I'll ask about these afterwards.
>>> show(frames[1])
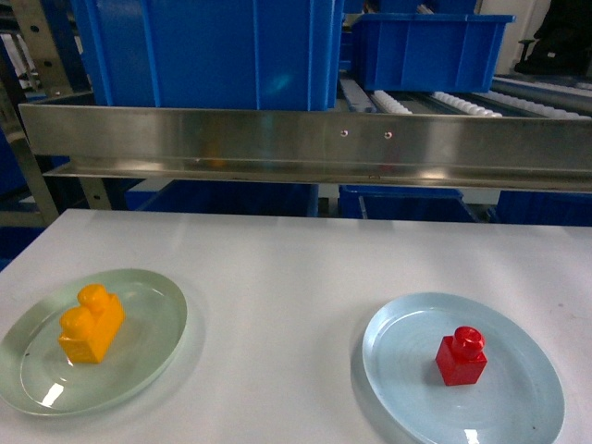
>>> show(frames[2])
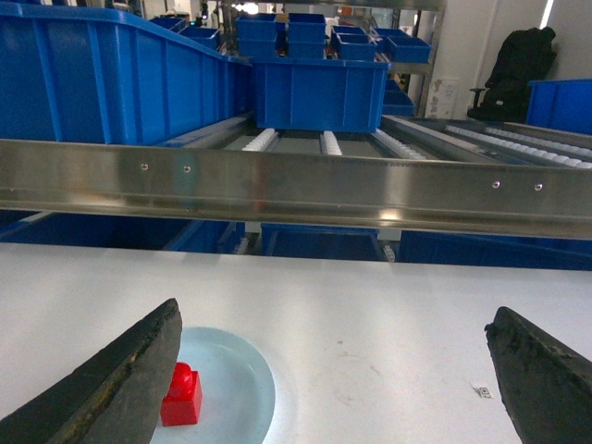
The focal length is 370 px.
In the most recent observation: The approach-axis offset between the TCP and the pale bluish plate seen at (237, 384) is 167 mm.
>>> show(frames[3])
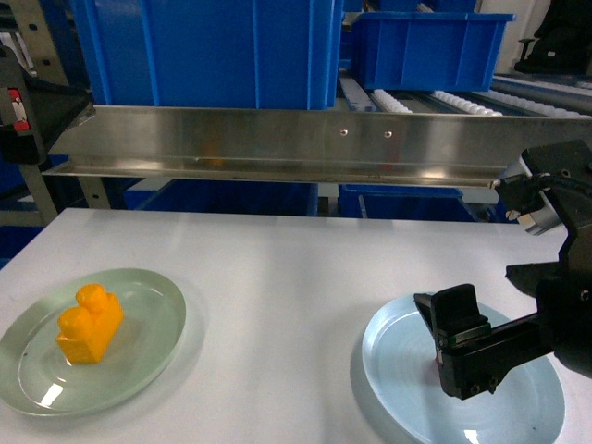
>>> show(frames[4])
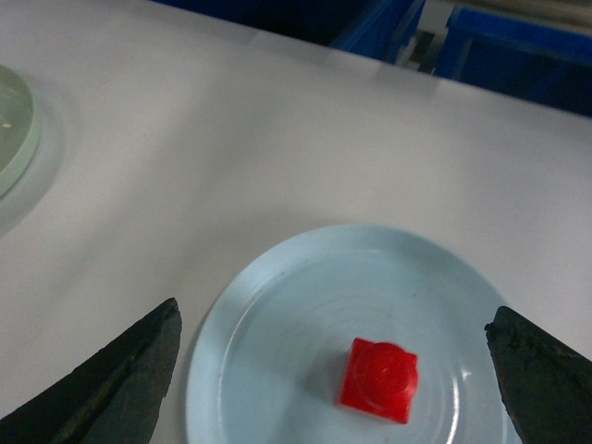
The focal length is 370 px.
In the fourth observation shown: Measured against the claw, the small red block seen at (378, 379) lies right.
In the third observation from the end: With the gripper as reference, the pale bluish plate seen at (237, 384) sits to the left.
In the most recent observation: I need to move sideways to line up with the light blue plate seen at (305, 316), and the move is 8 mm left.
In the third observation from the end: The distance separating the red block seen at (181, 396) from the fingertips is 272 mm.
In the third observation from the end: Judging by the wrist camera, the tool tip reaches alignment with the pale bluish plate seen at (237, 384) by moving down.
